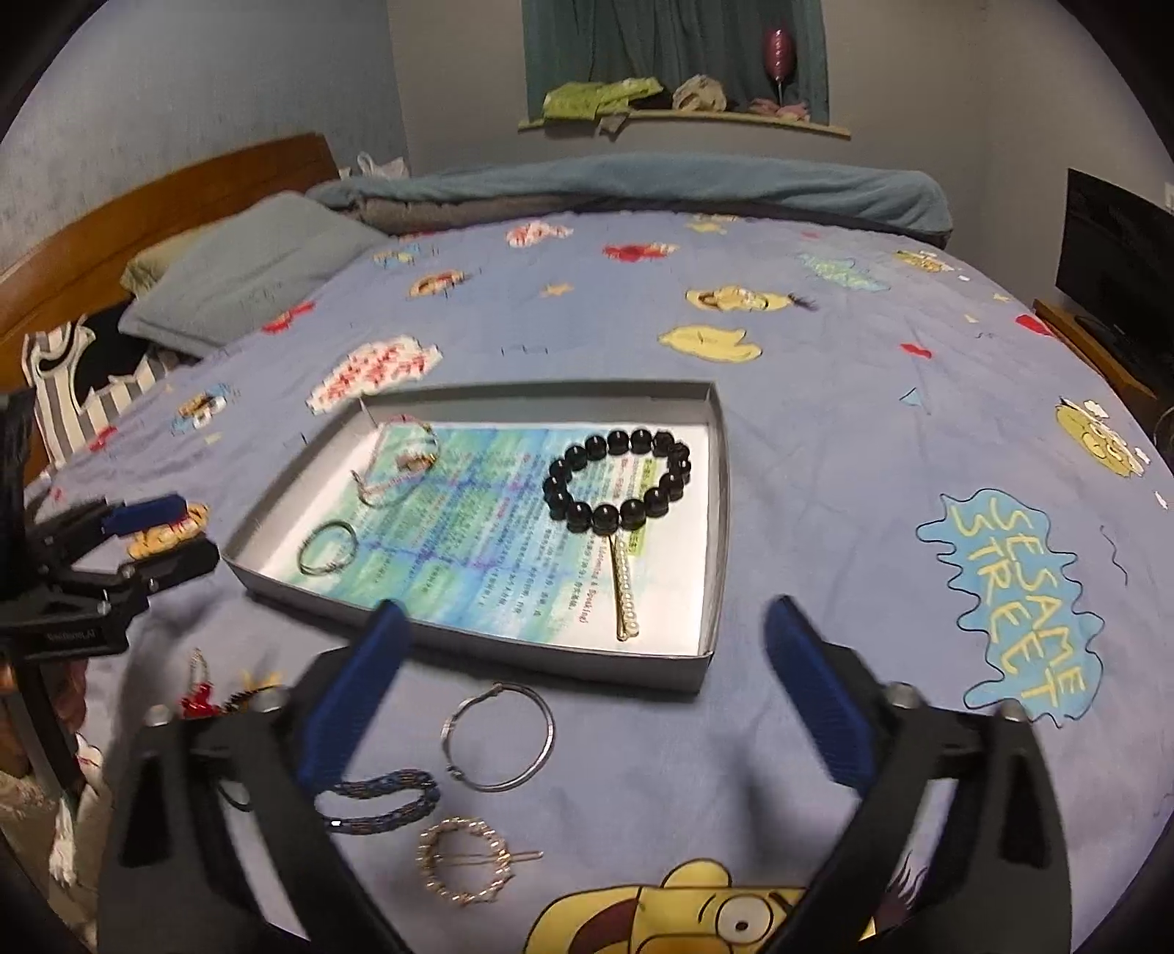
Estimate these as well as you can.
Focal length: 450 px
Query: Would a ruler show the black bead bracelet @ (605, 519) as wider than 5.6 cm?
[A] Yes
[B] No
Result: A
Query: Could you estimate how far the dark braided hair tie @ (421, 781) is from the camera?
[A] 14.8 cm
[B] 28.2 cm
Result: A
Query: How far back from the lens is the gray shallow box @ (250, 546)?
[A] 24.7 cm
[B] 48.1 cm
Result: A
